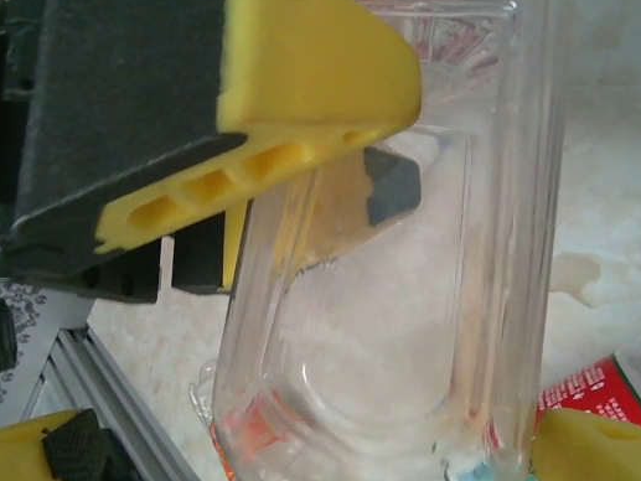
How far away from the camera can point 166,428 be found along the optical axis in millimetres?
465

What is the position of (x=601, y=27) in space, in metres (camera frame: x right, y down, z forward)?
(0.171, -0.129, 0.298)

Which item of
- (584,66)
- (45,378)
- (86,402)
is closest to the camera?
(584,66)

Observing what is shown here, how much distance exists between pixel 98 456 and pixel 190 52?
0.076 metres

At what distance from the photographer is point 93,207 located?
74 millimetres

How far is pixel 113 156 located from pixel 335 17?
0.138 ft

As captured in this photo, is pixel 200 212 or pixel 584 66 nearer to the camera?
pixel 200 212

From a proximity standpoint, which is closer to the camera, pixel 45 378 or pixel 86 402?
pixel 86 402

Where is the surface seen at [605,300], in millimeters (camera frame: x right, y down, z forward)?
(150, 32, 256)

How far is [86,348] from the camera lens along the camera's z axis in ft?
2.084

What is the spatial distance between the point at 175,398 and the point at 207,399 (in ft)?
0.165

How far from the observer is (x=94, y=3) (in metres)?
0.076

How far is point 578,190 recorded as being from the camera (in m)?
0.280

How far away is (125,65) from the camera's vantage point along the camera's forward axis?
0.238 ft

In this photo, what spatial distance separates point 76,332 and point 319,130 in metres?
0.711

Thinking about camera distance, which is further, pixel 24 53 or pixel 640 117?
pixel 640 117

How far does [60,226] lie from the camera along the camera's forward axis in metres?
0.076

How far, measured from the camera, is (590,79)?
0.294 metres

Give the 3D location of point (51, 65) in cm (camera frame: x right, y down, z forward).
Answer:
(-4.1, -2.7, 7.5)

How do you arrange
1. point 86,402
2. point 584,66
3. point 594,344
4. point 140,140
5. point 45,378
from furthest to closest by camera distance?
point 45,378, point 86,402, point 584,66, point 594,344, point 140,140

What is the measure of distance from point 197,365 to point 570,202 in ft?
1.139

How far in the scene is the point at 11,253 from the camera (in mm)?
79

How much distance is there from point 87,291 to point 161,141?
0.213 feet
